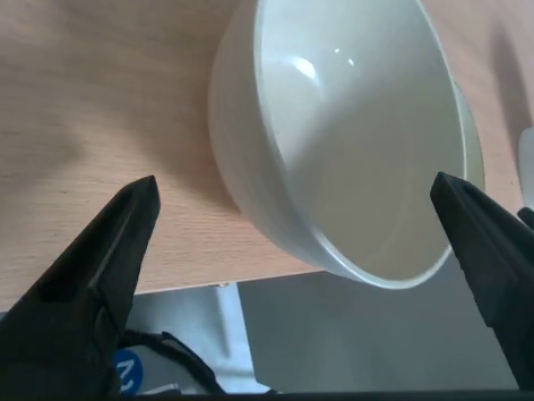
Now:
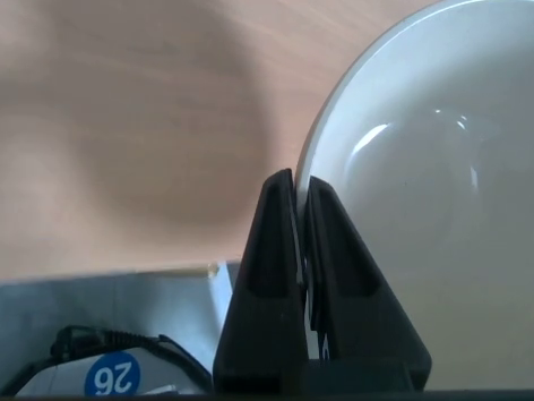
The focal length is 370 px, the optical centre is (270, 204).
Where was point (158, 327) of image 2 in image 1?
[163, 325]
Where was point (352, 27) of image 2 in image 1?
hidden
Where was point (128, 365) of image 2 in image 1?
[130, 363]
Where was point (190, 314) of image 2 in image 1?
[194, 310]
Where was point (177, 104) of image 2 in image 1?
[192, 109]
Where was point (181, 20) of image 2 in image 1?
[198, 14]
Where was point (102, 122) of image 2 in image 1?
[108, 130]
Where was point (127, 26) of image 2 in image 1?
[138, 20]
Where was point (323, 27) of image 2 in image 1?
hidden
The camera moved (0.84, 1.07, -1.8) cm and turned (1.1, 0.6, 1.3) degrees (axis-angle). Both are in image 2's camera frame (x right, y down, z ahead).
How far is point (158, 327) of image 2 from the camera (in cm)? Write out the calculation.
In image 1: (163, 325)
Lens distortion: small
Without the rotation = (163, 325) rotated by (-1.1, -0.6, -1.3) degrees = (161, 336)
Disparity in y = 336 - 327 = 9 px, too small to triangulate
Estimated depth ~ 94.1 cm
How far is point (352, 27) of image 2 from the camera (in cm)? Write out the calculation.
In image 1: hidden, so can't triangulate
Estimated depth ~ 30.3 cm
